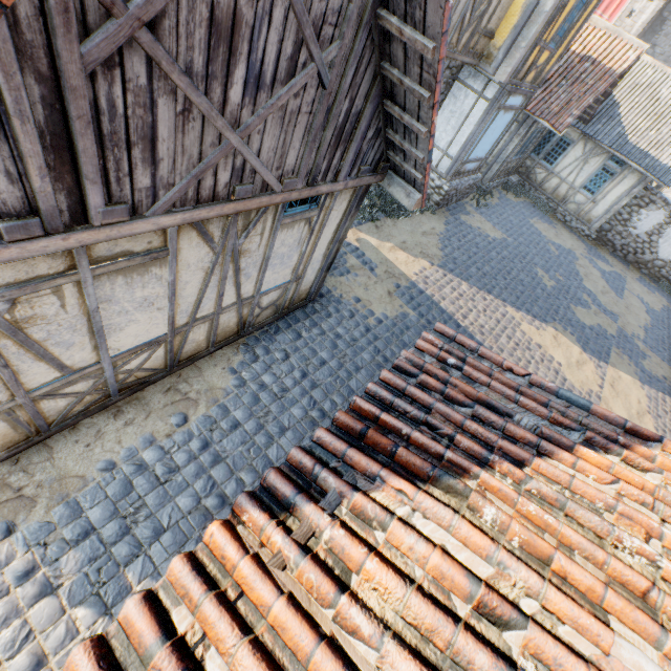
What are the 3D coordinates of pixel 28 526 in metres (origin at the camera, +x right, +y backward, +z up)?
(-3.27, -3.58, -2.04)

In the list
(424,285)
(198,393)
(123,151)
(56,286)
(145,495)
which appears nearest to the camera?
(123,151)

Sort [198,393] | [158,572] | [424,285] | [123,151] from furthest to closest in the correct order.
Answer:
[424,285] → [198,393] → [158,572] → [123,151]

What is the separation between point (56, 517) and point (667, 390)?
15.5m

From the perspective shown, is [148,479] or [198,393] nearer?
[148,479]

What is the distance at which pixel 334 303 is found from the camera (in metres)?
7.43

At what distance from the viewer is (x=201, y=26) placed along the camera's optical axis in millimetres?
1942

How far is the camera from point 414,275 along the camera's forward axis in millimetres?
9312

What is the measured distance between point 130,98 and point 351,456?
2448mm

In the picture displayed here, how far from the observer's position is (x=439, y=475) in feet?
6.30

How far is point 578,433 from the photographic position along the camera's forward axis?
91.1 inches

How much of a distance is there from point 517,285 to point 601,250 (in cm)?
1000

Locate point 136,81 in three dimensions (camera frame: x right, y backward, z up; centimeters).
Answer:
(-113, -191, 145)

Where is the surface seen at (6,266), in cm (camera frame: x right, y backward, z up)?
(-233, -238, 49)

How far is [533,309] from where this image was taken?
1068 cm

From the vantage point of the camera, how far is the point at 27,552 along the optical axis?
137 inches

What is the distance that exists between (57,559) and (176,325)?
9.02 feet

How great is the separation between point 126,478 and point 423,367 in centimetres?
389

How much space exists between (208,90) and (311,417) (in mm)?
4509

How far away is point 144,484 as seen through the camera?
4.18 metres

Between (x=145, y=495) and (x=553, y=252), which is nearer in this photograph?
(x=145, y=495)

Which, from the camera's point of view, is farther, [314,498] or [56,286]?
[56,286]

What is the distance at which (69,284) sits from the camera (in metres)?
2.83
